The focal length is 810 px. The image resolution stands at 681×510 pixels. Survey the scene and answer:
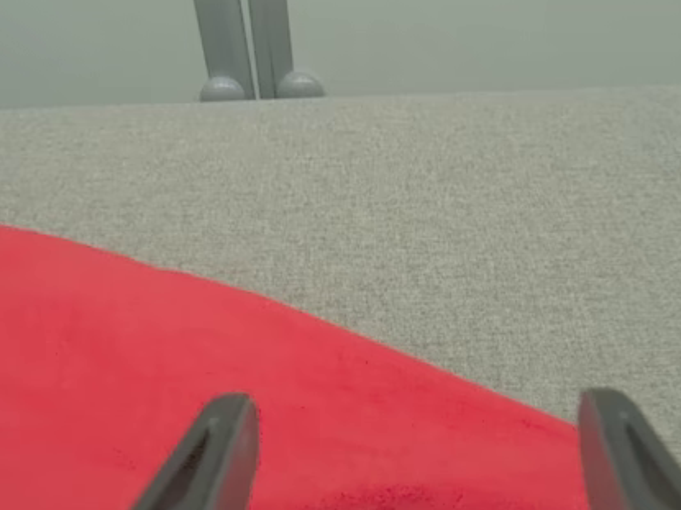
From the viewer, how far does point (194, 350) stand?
0.696ft

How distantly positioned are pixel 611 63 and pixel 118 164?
1.612ft

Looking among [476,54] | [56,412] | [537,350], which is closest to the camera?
[56,412]

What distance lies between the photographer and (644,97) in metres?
0.410

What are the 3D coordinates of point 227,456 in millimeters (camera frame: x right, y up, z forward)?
(-13, -24, 95)

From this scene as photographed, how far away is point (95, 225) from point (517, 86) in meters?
0.491

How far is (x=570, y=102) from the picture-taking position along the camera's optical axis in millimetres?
407

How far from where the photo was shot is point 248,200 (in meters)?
0.339

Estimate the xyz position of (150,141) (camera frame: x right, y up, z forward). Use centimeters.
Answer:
(-8.8, 5.2, 39.1)

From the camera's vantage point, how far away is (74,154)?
380 mm

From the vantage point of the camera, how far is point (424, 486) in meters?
0.163

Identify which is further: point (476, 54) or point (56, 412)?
point (476, 54)

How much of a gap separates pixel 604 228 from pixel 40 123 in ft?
0.900

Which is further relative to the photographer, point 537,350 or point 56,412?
point 537,350

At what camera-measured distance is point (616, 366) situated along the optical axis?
0.840ft

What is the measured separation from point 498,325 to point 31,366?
0.147 m

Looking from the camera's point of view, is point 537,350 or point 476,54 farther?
point 476,54

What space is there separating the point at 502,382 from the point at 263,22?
51.2 cm

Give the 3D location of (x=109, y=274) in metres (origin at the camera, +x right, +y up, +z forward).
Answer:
(-0.067, -0.006, 0.242)

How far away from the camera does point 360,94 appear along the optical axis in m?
0.731

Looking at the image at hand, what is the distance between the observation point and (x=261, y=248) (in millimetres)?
311

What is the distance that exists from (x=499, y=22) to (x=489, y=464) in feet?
1.898

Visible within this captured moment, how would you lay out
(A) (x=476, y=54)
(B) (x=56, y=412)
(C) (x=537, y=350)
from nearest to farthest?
1. (B) (x=56, y=412)
2. (C) (x=537, y=350)
3. (A) (x=476, y=54)
